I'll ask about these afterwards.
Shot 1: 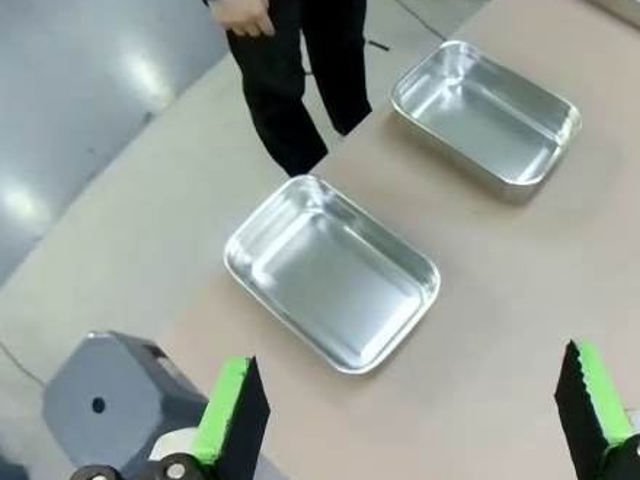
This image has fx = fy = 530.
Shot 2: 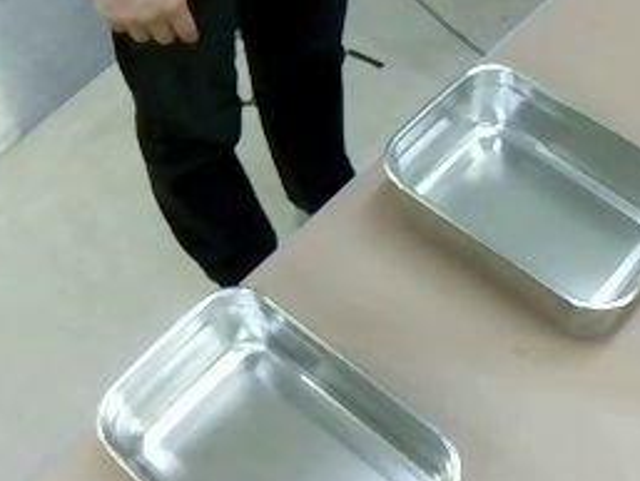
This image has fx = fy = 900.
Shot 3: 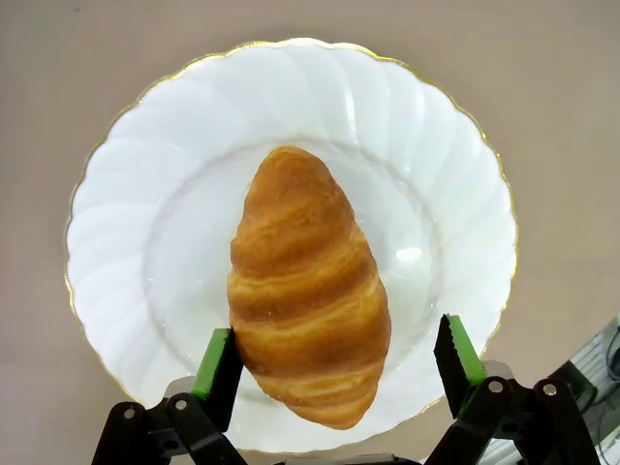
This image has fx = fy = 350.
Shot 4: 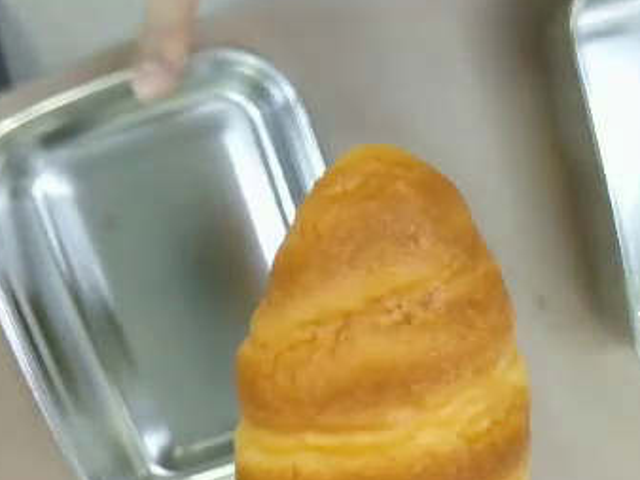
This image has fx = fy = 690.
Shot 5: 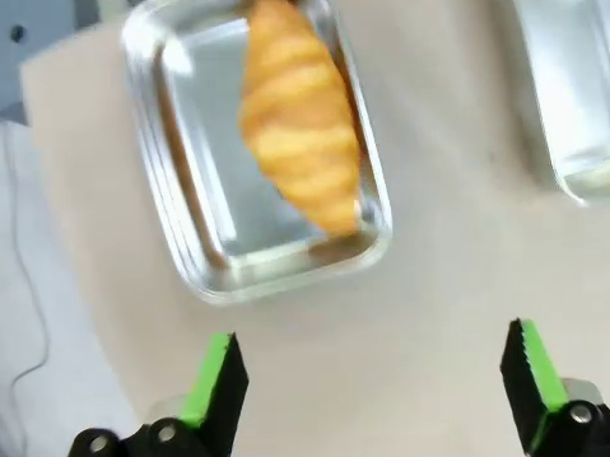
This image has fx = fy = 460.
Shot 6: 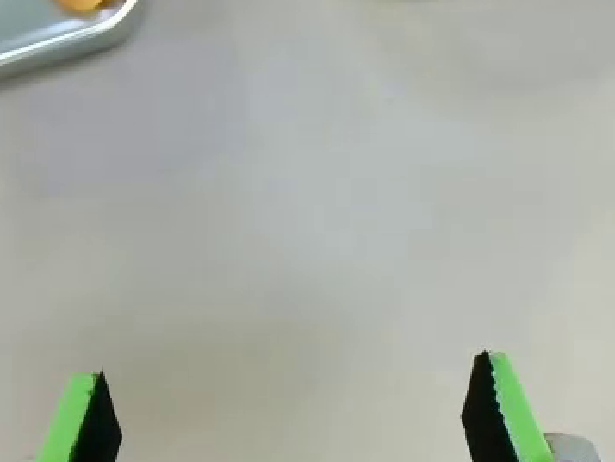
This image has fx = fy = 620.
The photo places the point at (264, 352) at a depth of thirty-two centimetres.
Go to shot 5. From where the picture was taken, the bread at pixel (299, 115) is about twenty-four centimetres away.
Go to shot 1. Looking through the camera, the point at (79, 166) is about one hundred eighty-four centimetres away.
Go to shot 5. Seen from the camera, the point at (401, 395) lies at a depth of thirty-five centimetres.
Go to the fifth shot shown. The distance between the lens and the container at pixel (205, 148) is thirty-one centimetres.
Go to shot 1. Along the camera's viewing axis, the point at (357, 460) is forty-five centimetres out.
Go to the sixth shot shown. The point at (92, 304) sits thirty centimetres from the camera.
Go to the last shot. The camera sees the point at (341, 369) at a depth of thirty-two centimetres.
